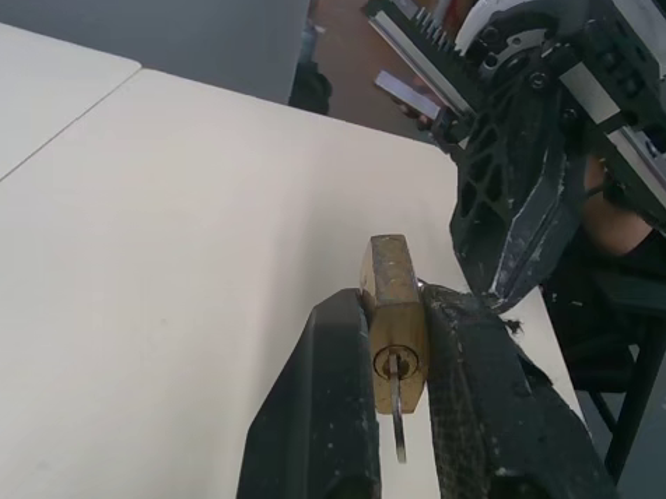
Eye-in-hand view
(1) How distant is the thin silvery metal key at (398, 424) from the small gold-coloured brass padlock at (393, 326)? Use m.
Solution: 0.018 metres
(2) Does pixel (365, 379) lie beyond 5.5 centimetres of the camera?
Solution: Yep
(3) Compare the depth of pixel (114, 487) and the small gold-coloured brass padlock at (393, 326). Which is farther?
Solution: Pixel (114, 487)
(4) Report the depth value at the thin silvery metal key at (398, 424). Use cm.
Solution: 9.8 centimetres
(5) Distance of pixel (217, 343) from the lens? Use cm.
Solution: 27.7 centimetres
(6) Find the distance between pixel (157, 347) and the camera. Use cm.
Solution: 26.5 centimetres
